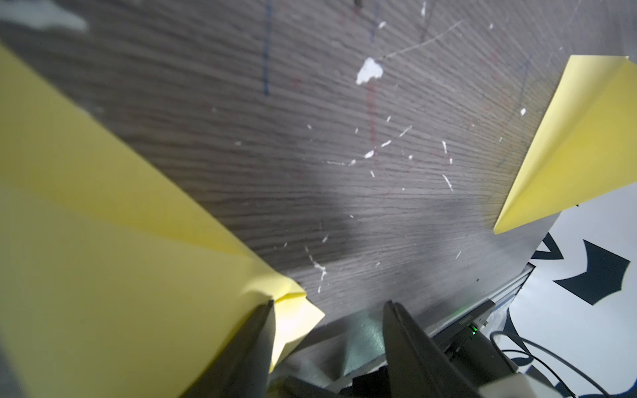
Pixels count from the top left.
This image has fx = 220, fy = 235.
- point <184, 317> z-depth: 7.3 cm
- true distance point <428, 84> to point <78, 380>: 14.5 cm
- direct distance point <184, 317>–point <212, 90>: 6.8 cm
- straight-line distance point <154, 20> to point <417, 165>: 10.0 cm
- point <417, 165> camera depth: 10.4 cm
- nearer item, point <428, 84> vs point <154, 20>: point <154, 20>
